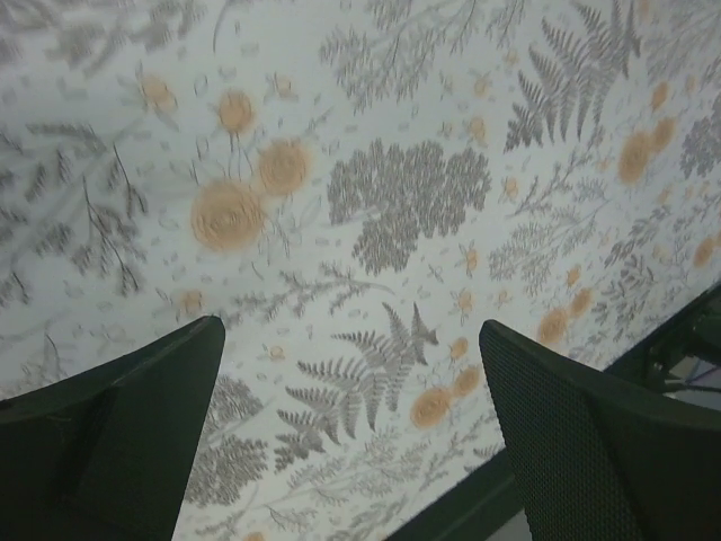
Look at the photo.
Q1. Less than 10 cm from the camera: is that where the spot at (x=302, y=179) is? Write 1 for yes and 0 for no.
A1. 0

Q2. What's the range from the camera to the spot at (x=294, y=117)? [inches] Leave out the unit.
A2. 9.5

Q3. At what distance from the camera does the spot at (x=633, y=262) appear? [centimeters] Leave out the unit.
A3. 45.3

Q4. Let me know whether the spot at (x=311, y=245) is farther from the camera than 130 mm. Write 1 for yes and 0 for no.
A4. 1

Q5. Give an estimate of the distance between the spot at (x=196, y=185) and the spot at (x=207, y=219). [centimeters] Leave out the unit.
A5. 1.9

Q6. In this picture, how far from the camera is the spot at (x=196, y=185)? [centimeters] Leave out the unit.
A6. 22.9

